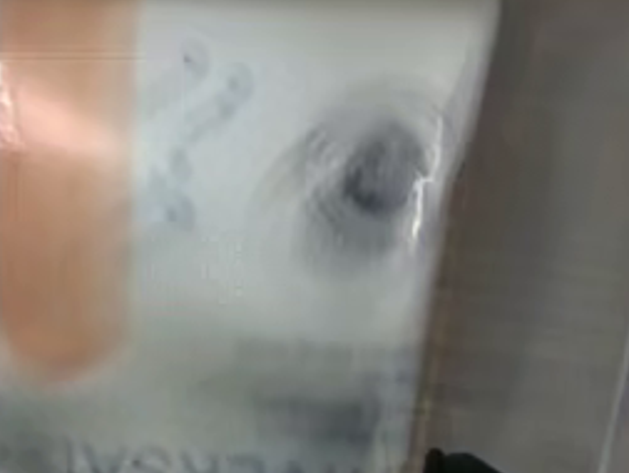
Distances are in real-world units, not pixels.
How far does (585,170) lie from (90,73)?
9.8 cm

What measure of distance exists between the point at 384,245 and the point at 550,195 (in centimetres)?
5.7

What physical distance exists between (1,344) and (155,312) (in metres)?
0.024

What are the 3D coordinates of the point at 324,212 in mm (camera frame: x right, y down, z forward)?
(1, -3, 117)

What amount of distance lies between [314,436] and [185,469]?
0.020 meters

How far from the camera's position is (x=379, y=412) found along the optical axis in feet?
0.414

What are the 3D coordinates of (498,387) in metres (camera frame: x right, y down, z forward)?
(0.035, 0.030, 0.175)

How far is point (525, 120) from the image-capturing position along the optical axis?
0.525 ft

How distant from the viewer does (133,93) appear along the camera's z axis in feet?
0.361

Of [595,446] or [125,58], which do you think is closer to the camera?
[125,58]

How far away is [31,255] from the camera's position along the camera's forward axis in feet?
0.375

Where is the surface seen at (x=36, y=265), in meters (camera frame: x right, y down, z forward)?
(-0.041, 0.004, 0.115)

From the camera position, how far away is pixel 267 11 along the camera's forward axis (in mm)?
109

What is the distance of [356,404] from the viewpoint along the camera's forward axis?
12.5cm

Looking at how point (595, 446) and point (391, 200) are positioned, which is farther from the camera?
point (595, 446)

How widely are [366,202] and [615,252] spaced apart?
0.235 feet

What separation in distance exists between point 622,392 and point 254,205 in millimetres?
98

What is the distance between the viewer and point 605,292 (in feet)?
0.562

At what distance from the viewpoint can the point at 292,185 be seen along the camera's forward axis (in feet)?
0.379

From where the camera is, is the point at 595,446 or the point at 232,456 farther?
the point at 595,446

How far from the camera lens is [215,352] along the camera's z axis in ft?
0.396
